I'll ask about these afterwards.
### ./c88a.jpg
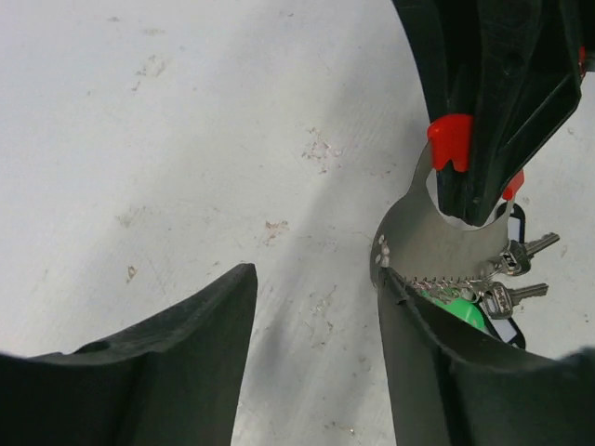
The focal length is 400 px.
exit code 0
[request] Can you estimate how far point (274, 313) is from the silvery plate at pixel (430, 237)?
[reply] ~4.3 inches
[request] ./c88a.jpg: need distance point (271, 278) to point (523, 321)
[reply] ~6.8 inches
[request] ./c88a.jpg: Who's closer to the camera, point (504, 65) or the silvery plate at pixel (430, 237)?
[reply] Point (504, 65)
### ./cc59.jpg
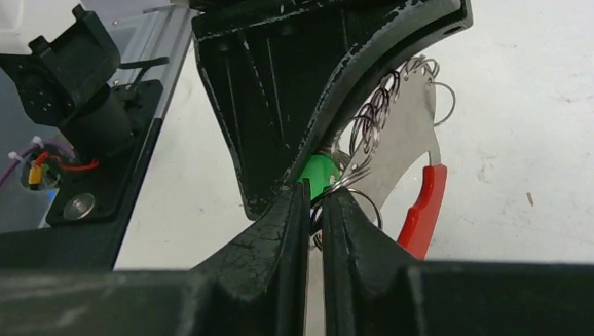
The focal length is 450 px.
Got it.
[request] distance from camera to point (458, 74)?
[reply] ~17.8 inches
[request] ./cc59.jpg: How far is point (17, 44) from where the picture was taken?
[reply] ~13.9 inches
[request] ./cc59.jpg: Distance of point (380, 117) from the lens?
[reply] ~7.1 inches
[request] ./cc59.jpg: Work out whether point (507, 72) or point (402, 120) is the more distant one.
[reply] Point (507, 72)
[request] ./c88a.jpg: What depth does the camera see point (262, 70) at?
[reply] ~12.5 inches
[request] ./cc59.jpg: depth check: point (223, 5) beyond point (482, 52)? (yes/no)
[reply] No
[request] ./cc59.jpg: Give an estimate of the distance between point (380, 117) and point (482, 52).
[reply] ~13.7 inches
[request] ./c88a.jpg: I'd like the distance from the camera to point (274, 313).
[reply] ~10.2 inches
